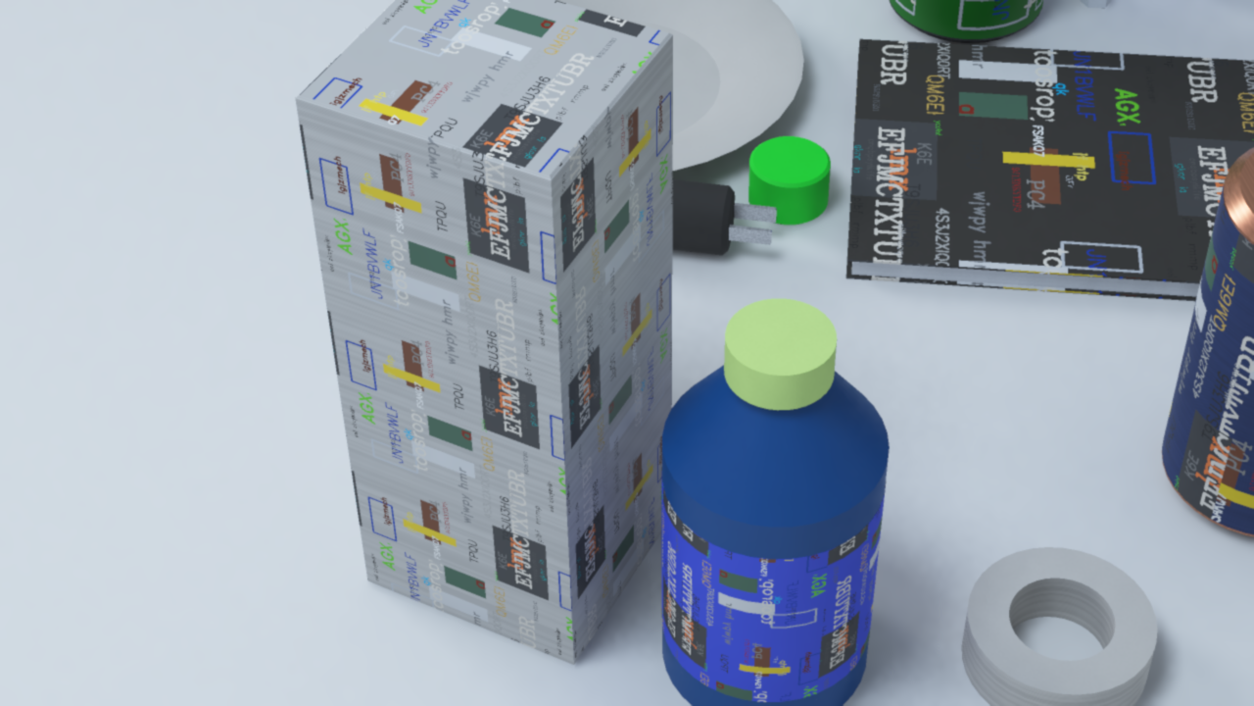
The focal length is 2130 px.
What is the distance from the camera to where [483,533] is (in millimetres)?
637

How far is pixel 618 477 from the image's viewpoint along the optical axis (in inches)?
25.27

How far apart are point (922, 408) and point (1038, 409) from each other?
0.132 ft

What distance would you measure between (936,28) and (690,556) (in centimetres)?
36.0

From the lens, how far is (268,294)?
78.5 centimetres

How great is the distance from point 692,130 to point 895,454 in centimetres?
18.1

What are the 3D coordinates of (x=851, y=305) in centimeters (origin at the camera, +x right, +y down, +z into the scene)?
(8.2, -1.7, 77.7)

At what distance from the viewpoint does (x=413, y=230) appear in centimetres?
56.2

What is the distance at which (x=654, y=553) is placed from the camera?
2.273ft

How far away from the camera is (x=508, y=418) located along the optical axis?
595 millimetres

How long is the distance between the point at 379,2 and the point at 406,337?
1.178ft

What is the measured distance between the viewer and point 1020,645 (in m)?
0.64

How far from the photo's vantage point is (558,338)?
1.846 feet

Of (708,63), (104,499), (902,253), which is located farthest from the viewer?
(708,63)

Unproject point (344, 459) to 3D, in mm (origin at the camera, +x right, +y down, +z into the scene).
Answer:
(-96, 36, 725)

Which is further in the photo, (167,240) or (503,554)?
(167,240)

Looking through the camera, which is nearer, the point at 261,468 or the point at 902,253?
the point at 261,468
